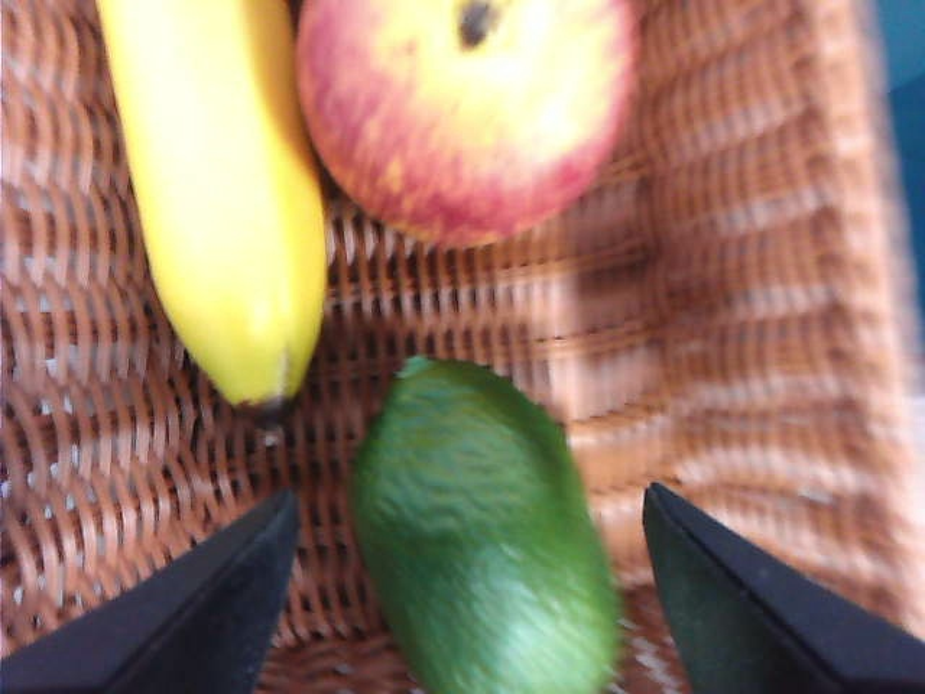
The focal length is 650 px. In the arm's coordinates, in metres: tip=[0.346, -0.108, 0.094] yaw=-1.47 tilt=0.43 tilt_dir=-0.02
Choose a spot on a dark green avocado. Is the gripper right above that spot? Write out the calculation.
Dark green avocado: pixel (483, 541)
Spot straight below the gripper: (476, 498)
Offset right in the image: about 0.002 m
Offset up in the image: about -0.008 m
Image right, in the arm's axes = (cos(yaw), sin(yaw)) = (cos(-1.47), sin(-1.47)) = (0.101, -0.995)
Image up, in the arm's axes = (-sin(yaw), cos(yaw)) = (0.995, 0.101)
Move = offset right * image right + offset up * image up = 0.002 * (0.101, -0.995) + (-0.008) * (0.995, 0.101) = (-0.008, -0.003) m
Target = tip + move = (0.346, -0.108) + (-0.008, -0.003) = (0.338, -0.111) m
Distance to move = sqrt((-0.008)^2 + (-0.003)^2) = 0.009 m
Lined up (within 0.02 m)? 0.009 < 0.02, so yes
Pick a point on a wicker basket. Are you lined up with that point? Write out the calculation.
Wicker basket: pixel (723, 333)
Spot straight below the gripper: (476, 498)
Offset right in the image: about 0.065 m
Offset up in the image: about 0.037 m
Image right, in the arm's axes = (cos(yaw), sin(yaw)) = (cos(-1.47), sin(-1.47)) = (0.101, -0.995)
Image up, in the arm's axes = (-sin(yaw), cos(yaw)) = (0.995, 0.101)
Move = offset right * image right + offset up * image up = 0.065 * (0.101, -0.995) + 0.037 * (0.995, 0.101) = (0.043, -0.061) m
Target = tip + move = (0.346, -0.108) + (0.043, -0.061) = (0.389, -0.169) m
Distance to move = sqrt(0.043^2 + (-0.061)^2) = 0.075 m
Lined up (within 0.02 m)? 0.075 >= 0.02, so no
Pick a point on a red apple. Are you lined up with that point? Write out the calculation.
Red apple: pixel (463, 109)
Spot straight below the gripper: (476, 498)
Offset right in the image: about -0.003 m
Offset up in the image: about 0.073 m
Image right, in the arm's axes = (cos(yaw), sin(yaw)) = (cos(-1.47), sin(-1.47)) = (0.101, -0.995)
Image up, in the arm's axes = (-sin(yaw), cos(yaw)) = (0.995, 0.101)
Move = offset right * image right + offset up * image up = -0.003 * (0.101, -0.995) + 0.073 * (0.995, 0.101) = (0.072, 0.010) m
Target = tip + move = (0.346, -0.108) + (0.072, 0.010) = (0.418, -0.098) m
Distance to move = sqrt(0.072^2 + 0.010^2) = 0.073 m
Lined up (within 0.02 m)? 0.073 >= 0.02, so no
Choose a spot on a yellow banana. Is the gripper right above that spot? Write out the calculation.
Yellow banana: pixel (216, 188)
Spot straight below the gripper: (476, 498)
Offset right in the image: about -0.054 m
Offset up in the image: about 0.065 m
Image right, in the arm's axes = (cos(yaw), sin(yaw)) = (cos(-1.47), sin(-1.47)) = (0.101, -0.995)
Image up, in the arm's axes = (-sin(yaw), cos(yaw)) = (0.995, 0.101)
Move = offset right * image right + offset up * image up = -0.054 * (0.101, -0.995) + 0.065 * (0.995, 0.101) = (0.059, 0.060) m
Target = tip + move = (0.346, -0.108) + (0.059, 0.060) = (0.405, -0.048) m
Distance to move = sqrt(0.059^2 + 0.060^2) = 0.084 m
Lined up (within 0.02 m)? 0.084 >= 0.02, so no
